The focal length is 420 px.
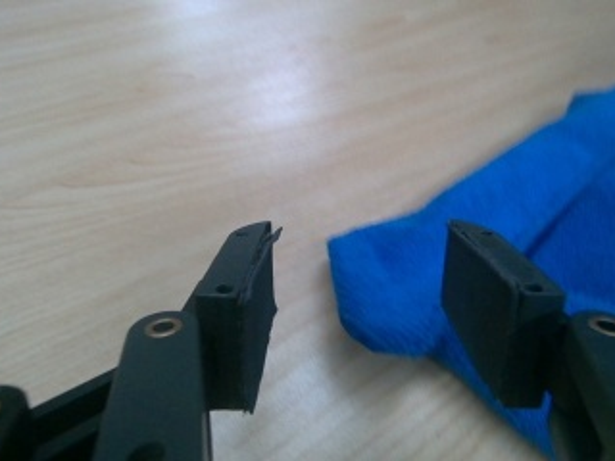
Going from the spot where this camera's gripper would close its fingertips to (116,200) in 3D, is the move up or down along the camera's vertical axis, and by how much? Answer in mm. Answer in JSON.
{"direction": "up", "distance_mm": 20}

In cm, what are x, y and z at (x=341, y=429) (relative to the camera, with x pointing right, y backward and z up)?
(1.1, -13.4, -6.4)

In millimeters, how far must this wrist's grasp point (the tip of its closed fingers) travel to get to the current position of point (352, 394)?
55

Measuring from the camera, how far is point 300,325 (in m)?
0.15

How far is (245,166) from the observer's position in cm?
20.2

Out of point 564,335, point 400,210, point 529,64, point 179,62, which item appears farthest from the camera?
point 529,64

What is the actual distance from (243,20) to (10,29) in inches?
5.52

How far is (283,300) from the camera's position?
16.0 cm

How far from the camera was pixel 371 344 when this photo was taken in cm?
13.6

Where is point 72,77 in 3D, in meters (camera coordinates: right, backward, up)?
(-0.129, -0.231, 0.084)

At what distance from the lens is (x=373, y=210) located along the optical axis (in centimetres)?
19.1

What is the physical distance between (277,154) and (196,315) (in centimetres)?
14.6

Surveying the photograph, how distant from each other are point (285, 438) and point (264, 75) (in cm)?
19.8

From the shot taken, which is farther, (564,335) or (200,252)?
(200,252)

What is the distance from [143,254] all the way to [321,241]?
7.2 cm

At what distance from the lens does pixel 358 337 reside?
0.14 metres

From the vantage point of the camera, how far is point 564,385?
6.8cm

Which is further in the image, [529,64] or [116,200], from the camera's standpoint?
[529,64]

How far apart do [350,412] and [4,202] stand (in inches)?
6.40

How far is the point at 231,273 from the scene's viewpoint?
3.10 inches

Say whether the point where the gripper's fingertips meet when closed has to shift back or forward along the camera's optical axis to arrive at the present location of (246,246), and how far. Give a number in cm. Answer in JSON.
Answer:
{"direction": "back", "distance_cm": 2.3}

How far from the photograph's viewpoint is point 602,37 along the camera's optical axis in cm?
32.5

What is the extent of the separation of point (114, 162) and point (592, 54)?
0.34 metres

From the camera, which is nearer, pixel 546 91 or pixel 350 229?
pixel 350 229

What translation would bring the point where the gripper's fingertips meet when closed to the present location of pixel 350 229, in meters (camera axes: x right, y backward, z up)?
(0.007, -0.070, 0.008)

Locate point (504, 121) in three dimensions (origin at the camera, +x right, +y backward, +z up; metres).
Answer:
(0.116, -0.243, 0.064)

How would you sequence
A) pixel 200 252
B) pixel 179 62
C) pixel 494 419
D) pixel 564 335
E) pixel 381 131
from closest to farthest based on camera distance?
pixel 564 335, pixel 494 419, pixel 200 252, pixel 381 131, pixel 179 62
